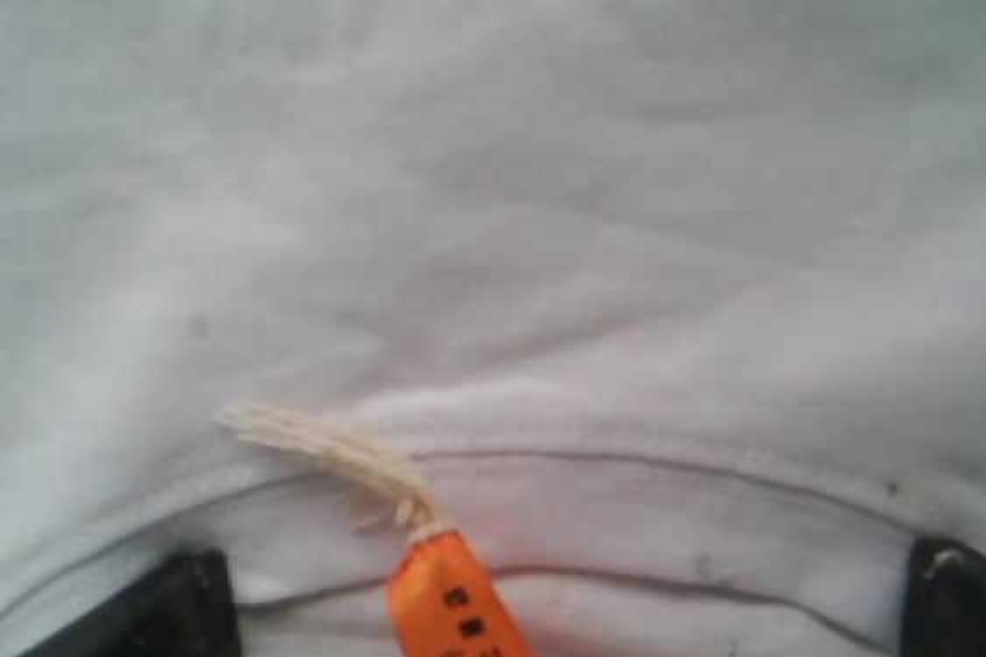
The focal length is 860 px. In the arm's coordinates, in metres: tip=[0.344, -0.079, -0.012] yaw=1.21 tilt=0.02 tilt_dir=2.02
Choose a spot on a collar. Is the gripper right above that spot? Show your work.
Collar: at (703, 508)
Where the gripper would land: (568, 597)
Error right in the image ≈ 0.018 m
Error up in the image ≈ 0.013 m
Image right, in the arm's axes = (cos(yaw), sin(yaw)) = (cos(1.21), sin(1.21)) = (0.353, 0.936)
Image up, in the arm's axes = (-sin(yaw), cos(yaw)) = (-0.936, 0.353)
Move = error right × image right + error up × image up = 0.018 × (0.353, 0.936) + 0.013 × (-0.936, 0.353) = (-0.006, 0.021) m
New position = tip + move = (0.344, -0.079) + (-0.006, 0.021) = (0.338, -0.058) m
Distance to move = √((-0.006)² + 0.021²) = 0.022 m
Lined up (within 0.02 m)? 0.022 ≥ 0.02, so no
